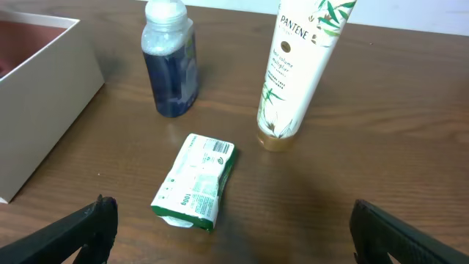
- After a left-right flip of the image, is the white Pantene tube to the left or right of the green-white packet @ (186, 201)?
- left
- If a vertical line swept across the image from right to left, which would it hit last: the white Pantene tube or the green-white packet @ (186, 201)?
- the green-white packet
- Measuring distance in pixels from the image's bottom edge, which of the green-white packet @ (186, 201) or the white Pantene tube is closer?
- the green-white packet
